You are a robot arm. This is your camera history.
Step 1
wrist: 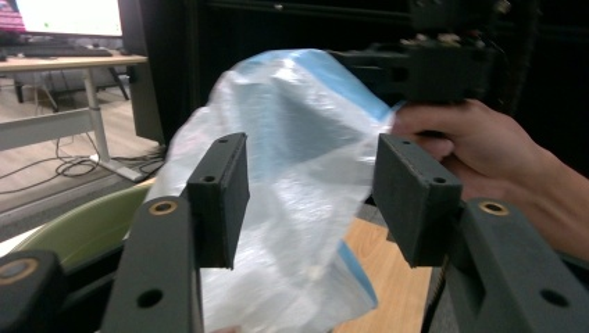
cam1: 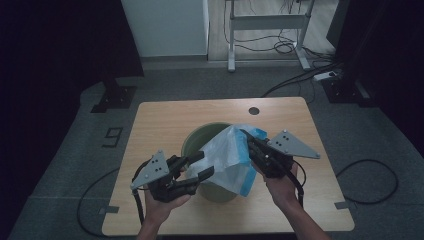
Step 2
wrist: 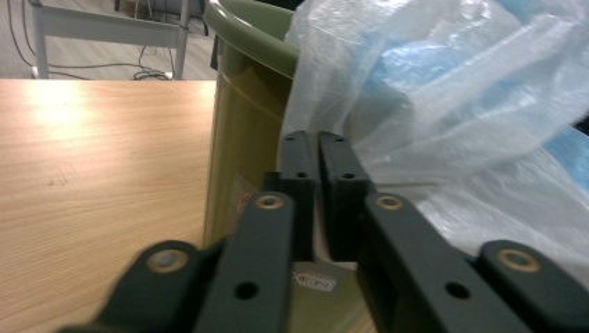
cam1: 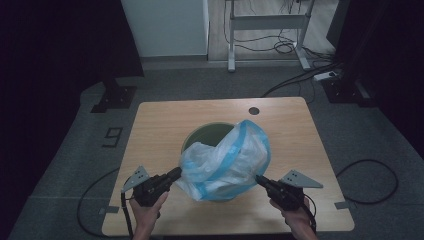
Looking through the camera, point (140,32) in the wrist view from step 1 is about 1.64 metres away.
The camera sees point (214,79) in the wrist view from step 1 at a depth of 1.65 metres.
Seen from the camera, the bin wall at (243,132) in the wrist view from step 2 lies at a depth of 0.15 metres.
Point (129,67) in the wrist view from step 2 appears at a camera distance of 2.10 metres.
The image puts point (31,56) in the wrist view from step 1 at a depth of 1.35 metres.
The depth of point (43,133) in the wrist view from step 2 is 0.33 metres.
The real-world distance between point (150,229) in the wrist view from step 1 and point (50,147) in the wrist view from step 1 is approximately 2.73 metres.
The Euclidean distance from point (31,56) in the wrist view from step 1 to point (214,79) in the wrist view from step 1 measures 0.81 metres.
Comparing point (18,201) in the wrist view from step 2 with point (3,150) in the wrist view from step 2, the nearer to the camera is point (18,201) in the wrist view from step 2.
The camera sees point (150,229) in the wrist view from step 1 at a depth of 0.07 metres.
